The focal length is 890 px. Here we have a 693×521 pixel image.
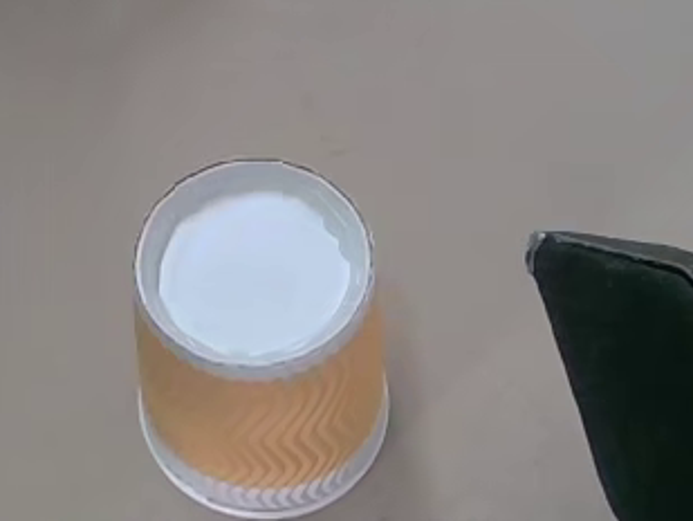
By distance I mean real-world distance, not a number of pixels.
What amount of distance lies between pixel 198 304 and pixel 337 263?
32 millimetres

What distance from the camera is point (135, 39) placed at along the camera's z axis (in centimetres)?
32.7

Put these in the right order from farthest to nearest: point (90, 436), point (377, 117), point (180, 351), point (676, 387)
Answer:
point (377, 117) → point (90, 436) → point (180, 351) → point (676, 387)

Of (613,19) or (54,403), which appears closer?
(54,403)

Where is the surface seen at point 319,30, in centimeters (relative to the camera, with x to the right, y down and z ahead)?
(-1.0, -8.7, 33.4)

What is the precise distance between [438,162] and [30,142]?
0.141 metres

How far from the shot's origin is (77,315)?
269 millimetres

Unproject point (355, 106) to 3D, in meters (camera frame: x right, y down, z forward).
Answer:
(0.003, -0.055, 0.317)

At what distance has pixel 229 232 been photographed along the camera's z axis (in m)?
0.200

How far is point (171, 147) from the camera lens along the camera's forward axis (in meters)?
0.303

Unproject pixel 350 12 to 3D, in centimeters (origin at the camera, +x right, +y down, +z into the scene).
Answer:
(0.2, -9.5, 34.0)

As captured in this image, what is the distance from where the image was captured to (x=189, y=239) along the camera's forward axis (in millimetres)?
198

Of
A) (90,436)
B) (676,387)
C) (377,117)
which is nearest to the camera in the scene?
(676,387)

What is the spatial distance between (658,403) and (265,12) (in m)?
0.280

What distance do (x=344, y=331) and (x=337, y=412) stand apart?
3.1cm

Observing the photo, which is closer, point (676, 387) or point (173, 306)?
point (676, 387)

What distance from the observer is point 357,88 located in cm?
32.1

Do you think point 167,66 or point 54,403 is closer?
point 54,403

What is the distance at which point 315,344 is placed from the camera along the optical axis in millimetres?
186

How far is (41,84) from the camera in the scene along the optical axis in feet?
1.026

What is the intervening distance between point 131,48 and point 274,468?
0.177 m

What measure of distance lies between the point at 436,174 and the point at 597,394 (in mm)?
213

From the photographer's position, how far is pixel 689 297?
0.080 metres
